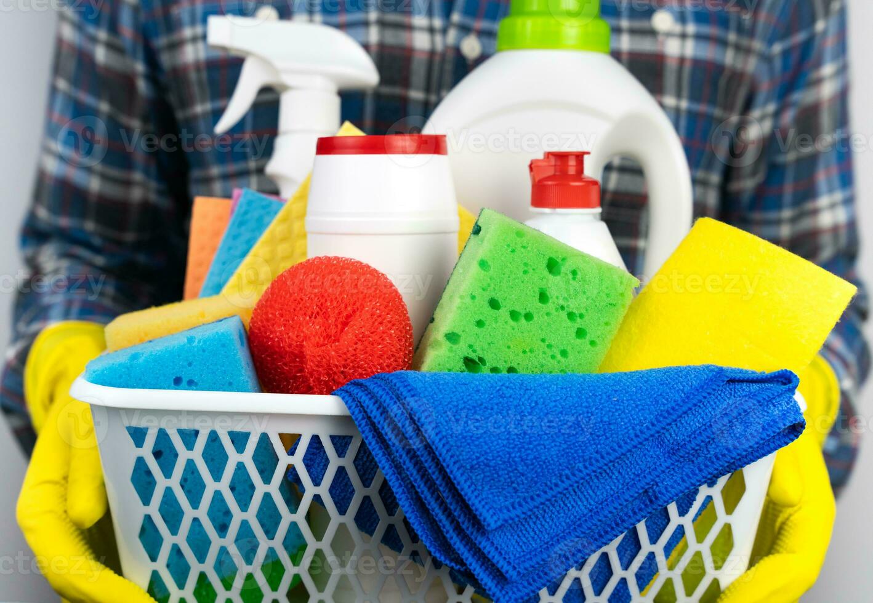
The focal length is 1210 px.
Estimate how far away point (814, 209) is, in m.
0.938
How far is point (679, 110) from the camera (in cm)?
93.5
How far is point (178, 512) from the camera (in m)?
0.556
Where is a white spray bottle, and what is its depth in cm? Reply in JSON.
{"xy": [296, 81], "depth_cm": 74.2}
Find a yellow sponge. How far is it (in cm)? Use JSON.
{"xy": [729, 307], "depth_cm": 58.2}
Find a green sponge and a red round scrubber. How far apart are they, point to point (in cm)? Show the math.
Green sponge: pixel (524, 306), depth ≈ 57.0 cm
Red round scrubber: pixel (329, 327), depth ≈ 55.5 cm
Gap across the image ≈ 9.1 cm
Depth gap = 57.0 − 55.5 = 1.5 cm
Straight-line distance = √(gap across the image² + depth gap²) = √(9.1² + 1.5²) = 9.2 cm
